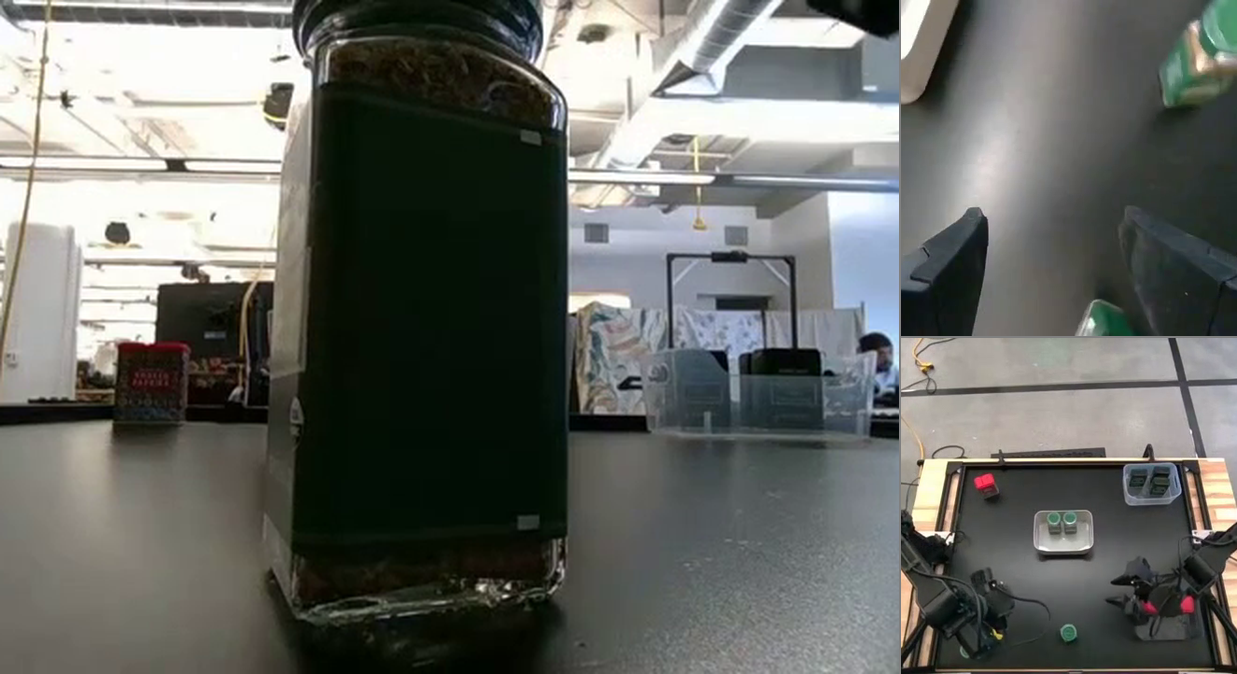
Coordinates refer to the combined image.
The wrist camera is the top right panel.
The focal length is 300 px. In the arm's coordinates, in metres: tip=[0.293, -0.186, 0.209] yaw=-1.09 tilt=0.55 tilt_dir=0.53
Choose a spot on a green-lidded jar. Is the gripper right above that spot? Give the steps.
Green-lidded jar: at (1218, 47)
Where the gripper would land: (1041, 229)
Error right in the picture ≈ 0.123 m
Error up in the picture ≈ 0.123 m
Picture right, in the arm's axes = (cos(yaw), sin(yaw)) = (cos(-1.09), sin(-1.09)) = (0.462, -0.887)
Picture up, in the arm's axes = (-sin(yaw), cos(yaw)) = (0.887, 0.462)
Move = error right · picture right + error up · picture up = 0.123 · (0.462, -0.887) + 0.123 · (0.887, 0.462) = (0.166, -0.052) m
New position = tip + move = (0.293, -0.186) + (0.166, -0.052) = (0.459, -0.238) m
Distance to move = √(0.166² + (-0.052)²) = 0.174 m
Lined up (within 0.02 m)? 0.174 ≥ 0.02, so no
